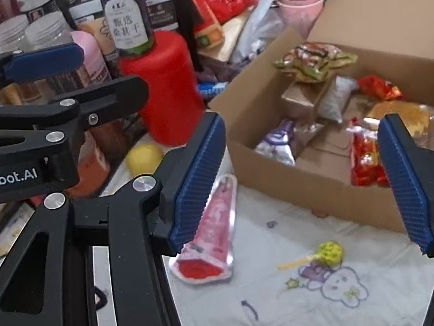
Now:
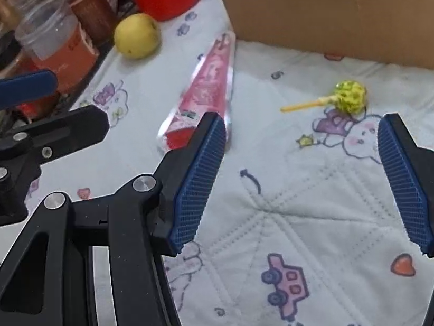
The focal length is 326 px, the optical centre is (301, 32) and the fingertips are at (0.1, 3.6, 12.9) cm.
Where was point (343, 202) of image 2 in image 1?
out of view
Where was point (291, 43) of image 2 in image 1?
[284, 196]
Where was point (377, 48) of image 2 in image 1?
[355, 216]
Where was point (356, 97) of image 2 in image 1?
[334, 256]
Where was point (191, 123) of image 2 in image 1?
[201, 255]
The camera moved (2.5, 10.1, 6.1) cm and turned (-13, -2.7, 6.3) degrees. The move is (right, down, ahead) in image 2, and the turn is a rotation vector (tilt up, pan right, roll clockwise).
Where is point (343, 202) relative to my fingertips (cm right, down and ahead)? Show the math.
In image 1: out of view, so can't triangulate
Depth by eye ~ 19.7 cm
Right of the camera ~ 2.8 cm
Down from the camera ~ 11.5 cm
From the fingertips = (right, down, depth) - fingertips = (2.8, 11.5, 19.7) - (0.1, 3.6, 12.9) = (2.7, 7.9, 6.8) cm
If I closed now, would that point be between the fingertips? no
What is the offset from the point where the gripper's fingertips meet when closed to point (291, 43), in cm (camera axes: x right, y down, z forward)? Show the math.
In image 1: (284, 196)
Lens distortion: too large to triangulate
Depth by eye ~ 31.9 cm
Right of the camera = (x - centre x) * depth / focal length = (291 - 301) * 31.9 / 326 = -1.0 cm
Down from the camera = (y - centre y) * depth / focal length = (43 - 32) * 31.9 / 326 = 1.1 cm
From the fingertips = (right, down, depth) - fingertips = (-1.0, 1.1, 31.9) - (0.1, 3.6, 12.9) = (-1.1, -2.5, 19.0) cm
If I closed now, would that point be between the fingertips? no
